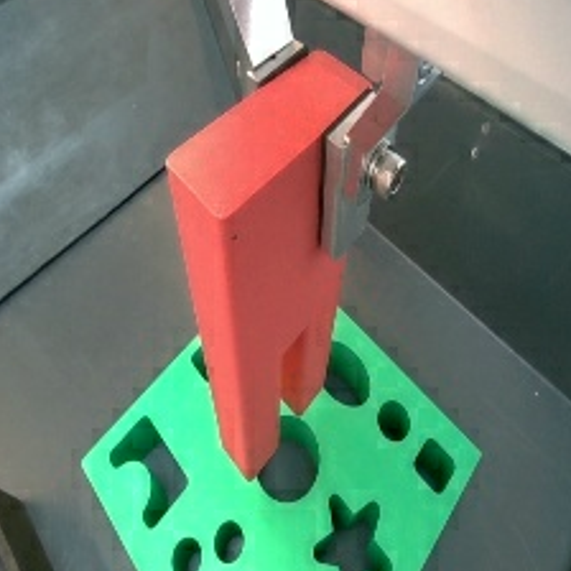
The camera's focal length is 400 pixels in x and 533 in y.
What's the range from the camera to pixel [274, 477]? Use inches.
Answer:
It's about 14 in away.
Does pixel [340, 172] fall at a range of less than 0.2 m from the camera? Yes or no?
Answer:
Yes.
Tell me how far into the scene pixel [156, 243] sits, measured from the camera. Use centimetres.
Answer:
About 48 cm from the camera.
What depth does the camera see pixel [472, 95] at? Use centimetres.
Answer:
Approximately 35 cm.
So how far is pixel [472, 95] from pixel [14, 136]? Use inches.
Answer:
It comes to 18 in.
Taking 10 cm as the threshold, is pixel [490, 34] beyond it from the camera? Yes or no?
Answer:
No.
